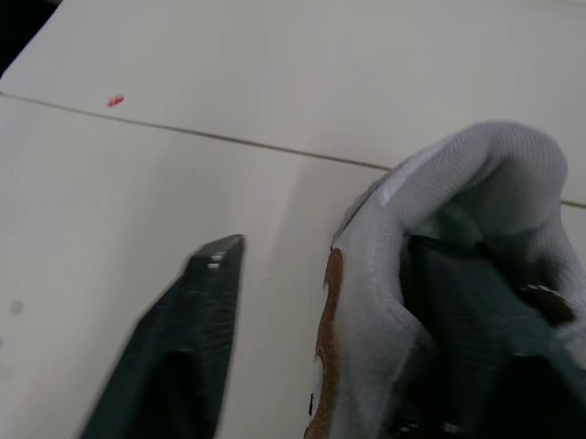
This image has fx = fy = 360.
[INFO] point [193, 170] camera range: 17 centimetres
[INFO] measured depth of point [510, 208]: 8 centimetres
[INFO] point [410, 164]/point [287, 233] closer to camera: point [410, 164]
[INFO] point [410, 164] / point [193, 170] distance: 11 centimetres
[INFO] point [510, 208] to point [442, 174] dist: 2 centimetres
[INFO] depth of point [562, 250]: 8 centimetres
[INFO] Euclidean distance point [351, 315] to point [562, 250]: 5 centimetres
[INFO] point [442, 174] camera depth: 8 centimetres
